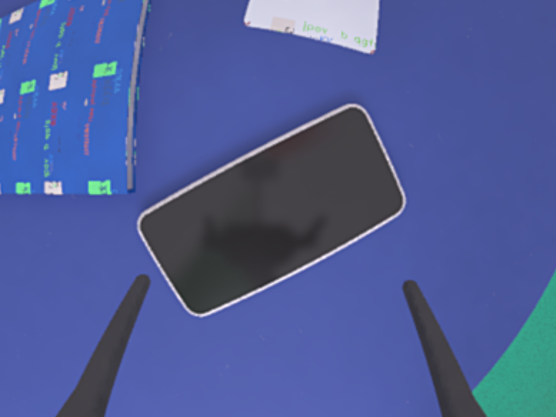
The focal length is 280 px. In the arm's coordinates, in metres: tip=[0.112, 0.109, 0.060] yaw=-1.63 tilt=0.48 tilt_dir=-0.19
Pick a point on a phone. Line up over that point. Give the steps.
Phone: at (273, 212)
Going straight down, the gripper lands at: (269, 239)
Error right in the image ≈ 0.002 m
Error up in the image ≈ 0.016 m
Image right, in the arm's axes = (cos(yaw), sin(yaw)) = (cos(-1.63), sin(-1.63)) = (-0.059, -0.998)
Image up, in the arm's axes = (-sin(yaw), cos(yaw)) = (0.998, -0.059)
Move = error right × image right + error up × image up = 0.002 × (-0.059, -0.998) + 0.016 × (0.998, -0.059) = (0.016, -0.003) m
Goal = tip + move = (0.112, 0.109) + (0.016, -0.003) = (0.128, 0.106) m
Distance to move = √(0.016² + (-0.003)²) = 0.016 m
Lined up before moving (within 0.02 m)? 0.016 < 0.02, so yes
